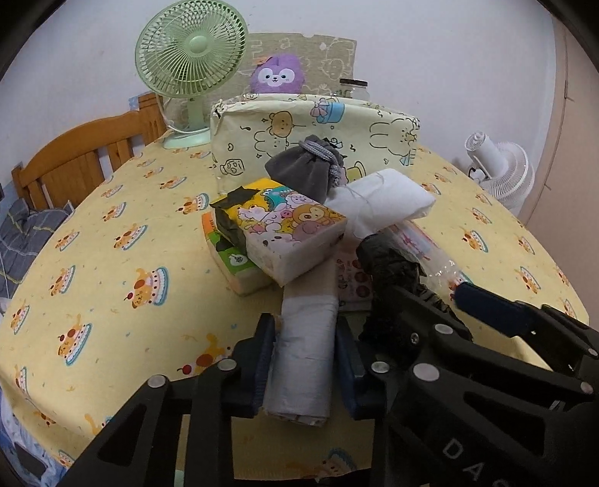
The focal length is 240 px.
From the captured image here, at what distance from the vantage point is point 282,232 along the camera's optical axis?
119 mm

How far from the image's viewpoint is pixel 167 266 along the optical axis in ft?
0.522

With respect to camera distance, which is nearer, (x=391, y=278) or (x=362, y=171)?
(x=391, y=278)

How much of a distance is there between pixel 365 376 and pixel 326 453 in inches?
1.93

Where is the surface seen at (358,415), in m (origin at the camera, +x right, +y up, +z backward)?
(0.019, -0.054, -0.059)

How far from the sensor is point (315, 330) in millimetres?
103

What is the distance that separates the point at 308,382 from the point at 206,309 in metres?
0.079

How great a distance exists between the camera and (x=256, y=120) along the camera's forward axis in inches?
7.02

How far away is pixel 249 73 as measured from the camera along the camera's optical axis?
53.0cm

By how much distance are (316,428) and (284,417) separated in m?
0.018

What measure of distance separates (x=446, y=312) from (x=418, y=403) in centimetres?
8.3

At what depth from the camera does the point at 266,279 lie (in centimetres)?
14.4

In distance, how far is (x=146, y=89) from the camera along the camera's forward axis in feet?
1.592

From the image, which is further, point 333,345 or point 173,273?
point 173,273

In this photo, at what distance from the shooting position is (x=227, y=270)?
135mm

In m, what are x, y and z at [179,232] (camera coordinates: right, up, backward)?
(-0.109, 0.012, -0.194)

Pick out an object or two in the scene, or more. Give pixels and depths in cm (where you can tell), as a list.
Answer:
- white folded cloth [383,200]: 15.5 cm
- grey drawstring pouch [303,169]: 17.3 cm
- green fan [192,46]
- grey-white folded roll [305,353]: 9.5 cm
- purple plush [278,73]: 48.2 cm
- yellow fabric box [260,143]: 19.3 cm

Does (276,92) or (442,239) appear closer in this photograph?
(442,239)
